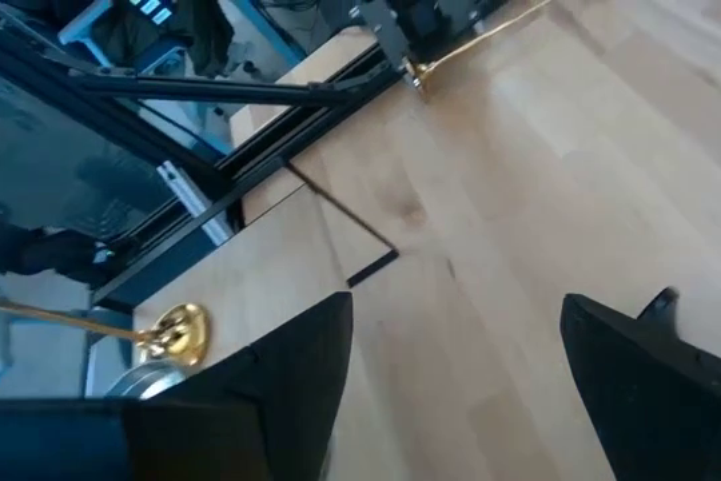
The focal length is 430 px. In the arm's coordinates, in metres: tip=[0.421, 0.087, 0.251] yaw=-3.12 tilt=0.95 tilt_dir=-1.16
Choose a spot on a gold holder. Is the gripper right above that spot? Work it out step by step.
Gold holder: pixel (176, 333)
Spot straight below the gripper: (604, 416)
Error right in the picture ≈ -0.280 m
Error up in the picture ≈ 0.056 m
Picture right, in the arm's axes = (cos(yaw), sin(yaw)) = (cos(-3.12), sin(-3.12)) = (-1.000, -0.022)
Picture up, in the arm's axes = (-sin(yaw), cos(yaw)) = (0.022, -1.000)
Move = error right · picture right + error up · picture up = -0.280 · (-1.000, -0.022) + 0.056 · (0.022, -1.000) = (0.281, -0.050) m
Goal = tip + move = (0.421, 0.087) + (0.281, -0.050) = (0.702, 0.037) m
Distance to move = √(0.281² + (-0.050)²) = 0.285 m
Lined up (within 0.02 m)? 0.285 ≥ 0.02, so no
